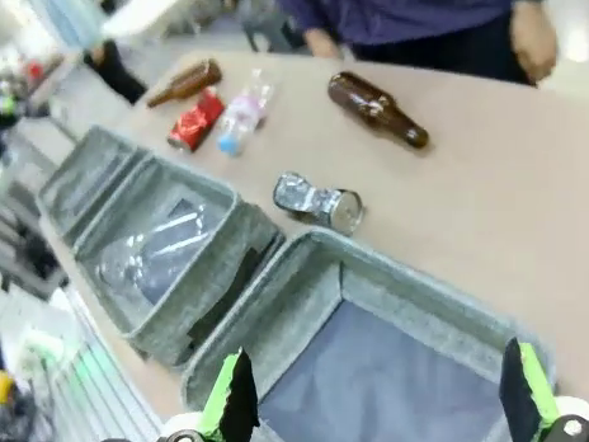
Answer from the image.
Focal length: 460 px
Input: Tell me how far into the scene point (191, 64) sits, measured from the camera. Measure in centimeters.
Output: 107.9 centimeters
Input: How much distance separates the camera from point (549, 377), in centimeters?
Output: 27.1 centimeters
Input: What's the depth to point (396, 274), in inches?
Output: 15.2 inches
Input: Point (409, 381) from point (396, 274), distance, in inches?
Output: 3.9 inches
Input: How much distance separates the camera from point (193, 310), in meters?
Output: 0.510 meters
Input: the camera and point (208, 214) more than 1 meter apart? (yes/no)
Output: no
